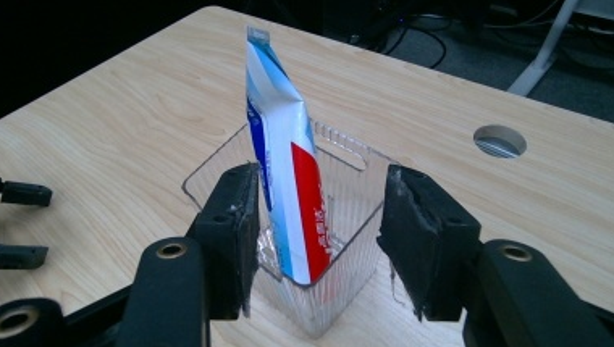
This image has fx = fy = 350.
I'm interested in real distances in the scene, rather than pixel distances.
The spot at pixel (440, 50) from the spot at pixel (517, 58), distance? No need to be exact. Reply in plain English.
=> They're about 0.3 m apart.
Distance of the spot at pixel (131, 84) from the lens? No need to be exact. Reply in plain English.
=> 0.5 m, roughly.
The spot at pixel (601, 104) to the spot at pixel (543, 5), how far? No need to be exact. Reply in plain English.
=> Somewhere around 0.6 m.
Give me the depth of the spot at pixel (529, 231). No need to be exact. Reply in plain English.
=> The camera is 0.3 m from the spot at pixel (529, 231).
So how far away from us is the spot at pixel (601, 104) in this picture? No need to be exact. Reply in plain English.
=> It's roughly 1.3 m from the lens.
please estimate depth for the spot at pixel (517, 58)
No need to be exact. Reply in plain English.
=> It's about 1.5 m away.
